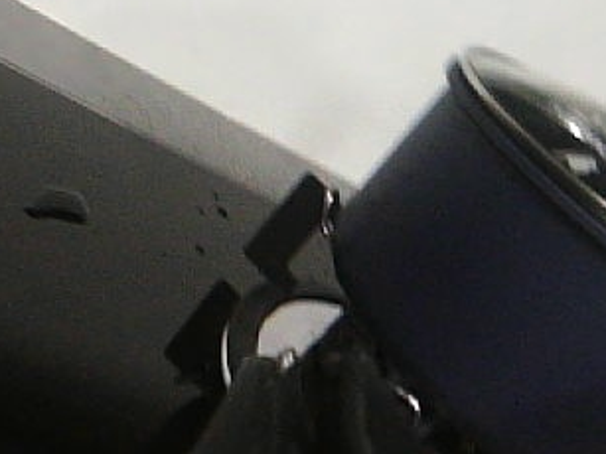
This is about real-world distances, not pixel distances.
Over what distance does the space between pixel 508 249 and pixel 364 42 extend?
32.0 cm

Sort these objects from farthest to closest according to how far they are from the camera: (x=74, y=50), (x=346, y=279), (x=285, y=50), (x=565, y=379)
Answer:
(x=285, y=50)
(x=74, y=50)
(x=346, y=279)
(x=565, y=379)

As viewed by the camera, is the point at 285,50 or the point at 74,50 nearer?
the point at 74,50

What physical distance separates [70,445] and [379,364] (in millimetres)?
101

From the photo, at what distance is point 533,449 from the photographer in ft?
0.992

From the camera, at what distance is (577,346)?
0.934 feet

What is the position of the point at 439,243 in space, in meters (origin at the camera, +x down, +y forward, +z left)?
(0.005, 0.300, -0.042)

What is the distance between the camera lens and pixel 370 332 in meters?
0.324

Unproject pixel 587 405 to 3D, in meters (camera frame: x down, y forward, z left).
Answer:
(0.052, 0.291, -0.083)

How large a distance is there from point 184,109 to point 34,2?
101 millimetres

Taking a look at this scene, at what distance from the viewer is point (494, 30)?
592 mm

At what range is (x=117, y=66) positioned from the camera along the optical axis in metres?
0.547

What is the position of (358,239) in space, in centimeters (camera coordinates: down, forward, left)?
(0.4, 32.9, -1.9)

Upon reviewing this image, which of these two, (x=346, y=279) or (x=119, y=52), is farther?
(x=119, y=52)

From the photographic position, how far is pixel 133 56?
564mm

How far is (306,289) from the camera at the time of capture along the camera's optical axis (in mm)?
457

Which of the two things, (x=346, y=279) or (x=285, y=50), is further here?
(x=285, y=50)

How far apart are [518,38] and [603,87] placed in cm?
7.5

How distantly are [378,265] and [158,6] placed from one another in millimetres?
288

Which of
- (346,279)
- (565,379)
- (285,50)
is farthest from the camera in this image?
(285,50)

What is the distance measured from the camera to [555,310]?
0.284m

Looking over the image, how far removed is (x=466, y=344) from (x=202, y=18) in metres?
0.321

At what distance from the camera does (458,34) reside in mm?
590
